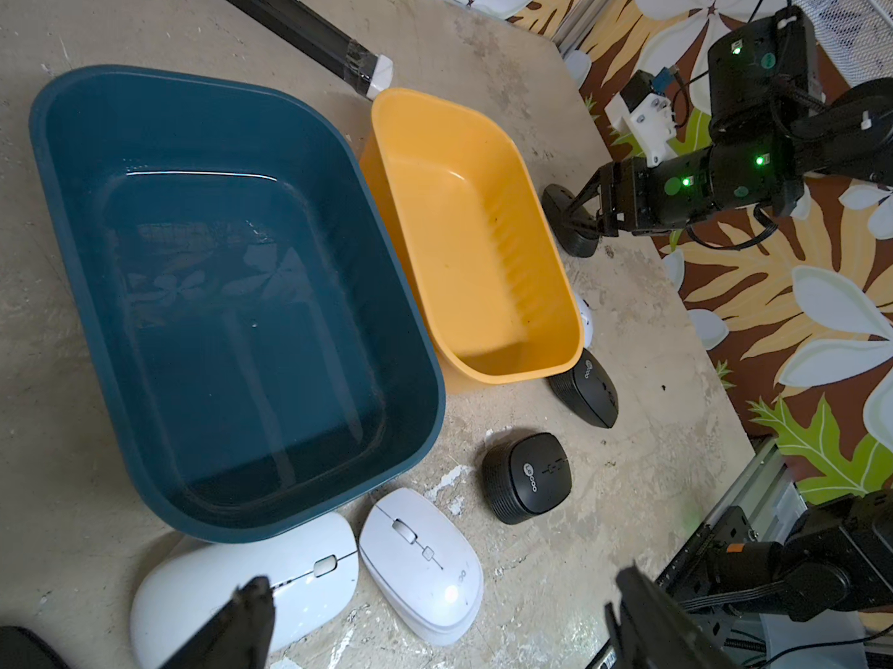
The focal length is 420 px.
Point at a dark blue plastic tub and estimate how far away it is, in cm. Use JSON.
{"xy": [262, 350], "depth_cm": 27.1}
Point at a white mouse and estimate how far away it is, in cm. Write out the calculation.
Location: (418, 553)
Endpoints: (377, 503), (469, 626)
Apparent size = sqrt((469 - 377)^2 + (626 - 503)^2) = 154 px
Actual size: about 9.3 cm
Depth = focal length * actual size / apparent size = 420 * 9.3 / 154 = 25.4 cm
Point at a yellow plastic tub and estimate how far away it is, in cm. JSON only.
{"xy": [443, 163], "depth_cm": 41.1}
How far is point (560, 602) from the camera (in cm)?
34.0
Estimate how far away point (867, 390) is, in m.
0.56
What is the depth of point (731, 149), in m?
0.35
